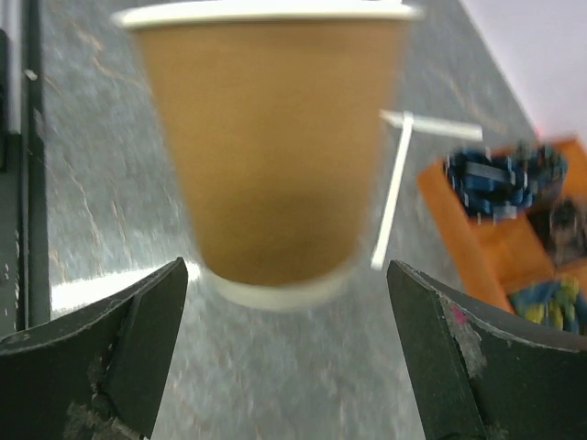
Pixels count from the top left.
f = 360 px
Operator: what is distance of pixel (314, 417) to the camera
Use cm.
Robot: Around 34.9 cm
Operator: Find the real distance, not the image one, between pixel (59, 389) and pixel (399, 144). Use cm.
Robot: Around 50.2 cm
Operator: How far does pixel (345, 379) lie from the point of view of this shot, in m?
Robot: Around 0.370 m
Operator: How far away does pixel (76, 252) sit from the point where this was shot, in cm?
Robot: Around 36.0 cm
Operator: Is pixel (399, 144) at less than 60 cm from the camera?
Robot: Yep
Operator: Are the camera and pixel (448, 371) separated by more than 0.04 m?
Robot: Yep
